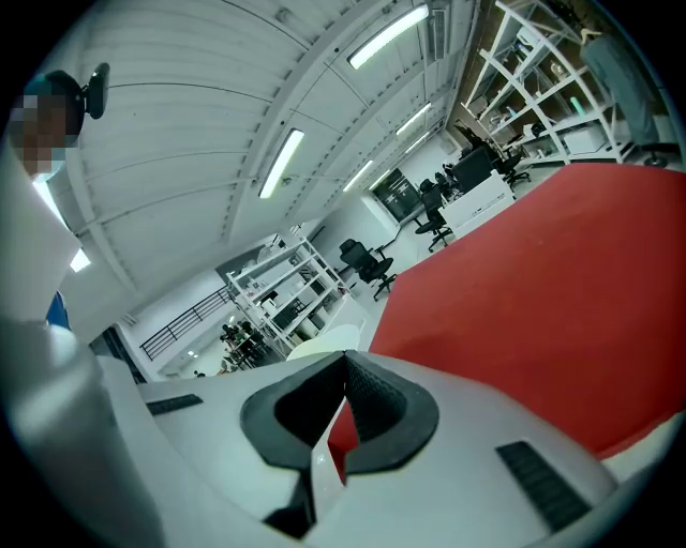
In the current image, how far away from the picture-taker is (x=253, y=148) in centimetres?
149.2

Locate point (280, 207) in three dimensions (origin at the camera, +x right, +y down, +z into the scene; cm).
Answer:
(-153.3, -155.8, 343.3)

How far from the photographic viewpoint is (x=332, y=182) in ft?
13.527

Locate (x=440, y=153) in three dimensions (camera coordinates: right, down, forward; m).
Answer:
(2.648, -3.439, 3.592)

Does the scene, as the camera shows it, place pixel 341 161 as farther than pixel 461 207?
Yes

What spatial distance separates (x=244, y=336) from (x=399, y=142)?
6.917 m

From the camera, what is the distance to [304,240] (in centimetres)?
348.9

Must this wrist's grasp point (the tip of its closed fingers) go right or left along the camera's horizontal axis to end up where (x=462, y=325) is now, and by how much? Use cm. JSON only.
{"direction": "right", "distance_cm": 18.6}

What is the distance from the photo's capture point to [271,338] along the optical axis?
8.471 ft

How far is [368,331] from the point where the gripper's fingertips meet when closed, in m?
0.535

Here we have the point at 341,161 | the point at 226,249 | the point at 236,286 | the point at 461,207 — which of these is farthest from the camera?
the point at 341,161

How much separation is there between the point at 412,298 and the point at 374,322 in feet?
0.966

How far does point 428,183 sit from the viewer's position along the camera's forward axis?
91.65 inches

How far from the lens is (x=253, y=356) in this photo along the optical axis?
12.316 ft

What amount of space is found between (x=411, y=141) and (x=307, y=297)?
545.9 centimetres

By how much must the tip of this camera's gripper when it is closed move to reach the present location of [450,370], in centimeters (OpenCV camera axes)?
(14.2, 7.2, 6.4)

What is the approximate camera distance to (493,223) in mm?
360

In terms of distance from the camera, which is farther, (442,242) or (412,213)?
(412,213)

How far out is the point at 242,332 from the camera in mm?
3812

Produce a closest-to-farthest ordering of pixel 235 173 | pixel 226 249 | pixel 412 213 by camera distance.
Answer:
pixel 235 173, pixel 226 249, pixel 412 213

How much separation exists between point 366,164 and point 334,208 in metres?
1.576

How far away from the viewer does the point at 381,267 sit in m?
2.441

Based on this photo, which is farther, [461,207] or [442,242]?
[442,242]

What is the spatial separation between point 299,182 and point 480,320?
377.0 centimetres

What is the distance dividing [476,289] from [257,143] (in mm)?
2344

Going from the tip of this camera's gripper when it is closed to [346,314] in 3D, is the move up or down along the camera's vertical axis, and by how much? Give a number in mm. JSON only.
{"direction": "down", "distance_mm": 94}

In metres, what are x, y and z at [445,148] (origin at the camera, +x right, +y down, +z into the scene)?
(2.782, -3.568, 3.461)
